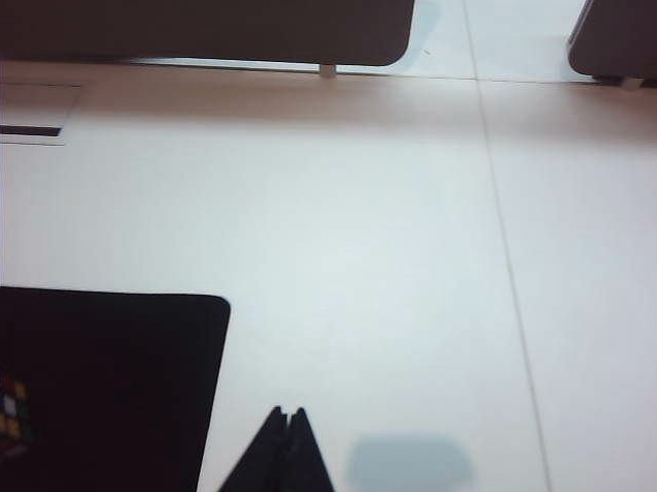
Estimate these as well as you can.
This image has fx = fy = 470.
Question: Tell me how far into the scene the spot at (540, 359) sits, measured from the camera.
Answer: 16.4 inches from the camera.

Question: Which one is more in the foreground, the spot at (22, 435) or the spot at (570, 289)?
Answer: The spot at (22, 435).

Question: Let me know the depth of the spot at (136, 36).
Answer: Looks like 23.6 inches.

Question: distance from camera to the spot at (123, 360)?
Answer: I'd estimate 16.4 inches.

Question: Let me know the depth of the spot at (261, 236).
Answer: Around 19.4 inches.

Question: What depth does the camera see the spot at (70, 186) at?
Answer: The camera is 21.0 inches from the spot at (70, 186).

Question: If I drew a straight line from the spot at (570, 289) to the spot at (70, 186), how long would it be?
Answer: They're about 21.3 inches apart.

